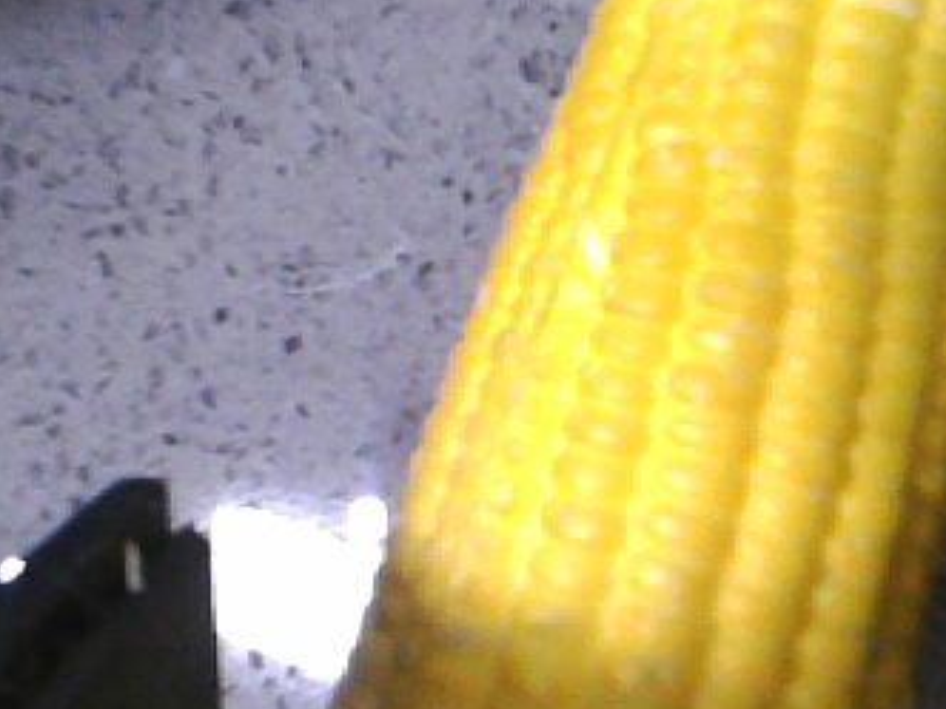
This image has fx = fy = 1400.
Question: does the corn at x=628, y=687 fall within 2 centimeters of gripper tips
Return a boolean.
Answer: true

